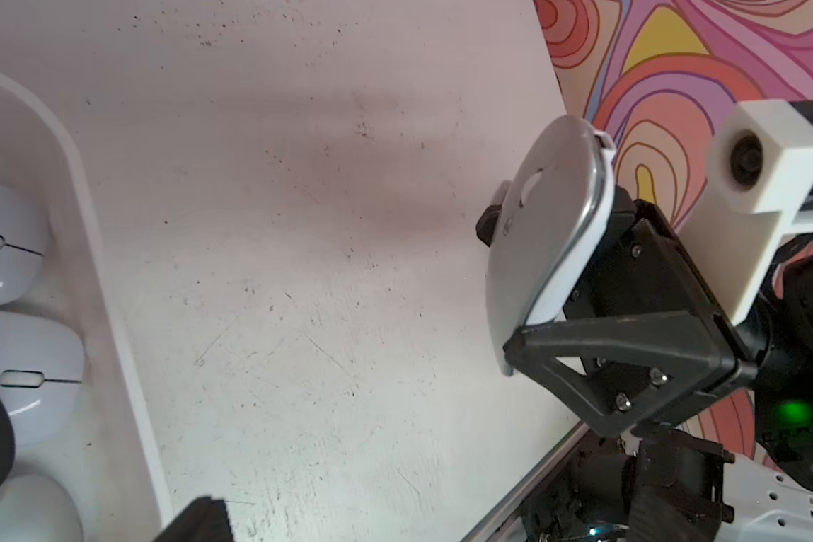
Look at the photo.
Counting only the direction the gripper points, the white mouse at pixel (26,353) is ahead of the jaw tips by 11 centimetres.
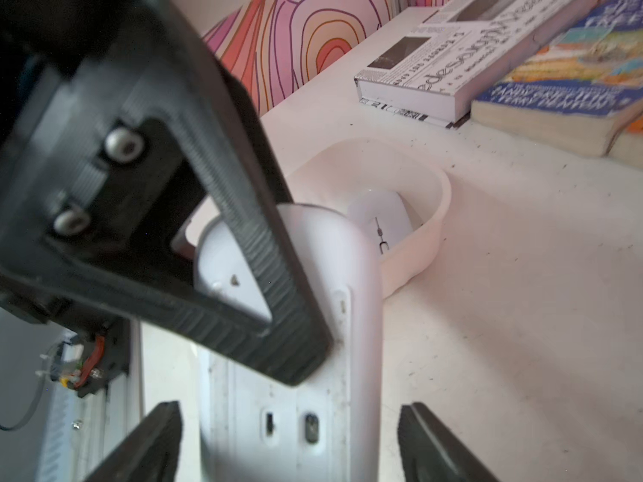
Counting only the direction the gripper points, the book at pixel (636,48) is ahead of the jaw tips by 26 centimetres.
